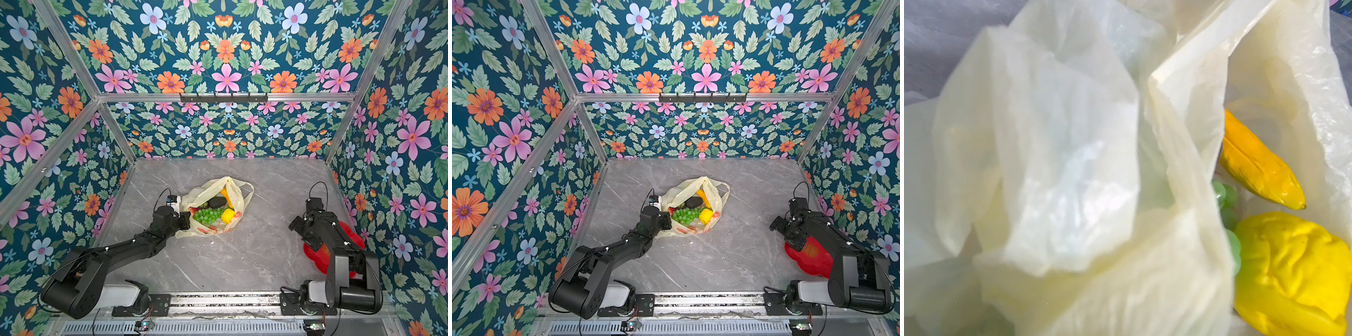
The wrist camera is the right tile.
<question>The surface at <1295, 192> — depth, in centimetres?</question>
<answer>21.3cm</answer>
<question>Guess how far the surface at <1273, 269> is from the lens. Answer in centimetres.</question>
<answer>19.1cm</answer>
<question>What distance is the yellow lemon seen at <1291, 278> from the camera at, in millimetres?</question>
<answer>190mm</answer>
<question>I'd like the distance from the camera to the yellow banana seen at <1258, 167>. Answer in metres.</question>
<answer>0.215m</answer>
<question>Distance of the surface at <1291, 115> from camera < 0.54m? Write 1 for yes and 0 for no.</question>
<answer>1</answer>
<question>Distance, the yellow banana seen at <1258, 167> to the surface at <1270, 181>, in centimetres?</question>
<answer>1.0cm</answer>
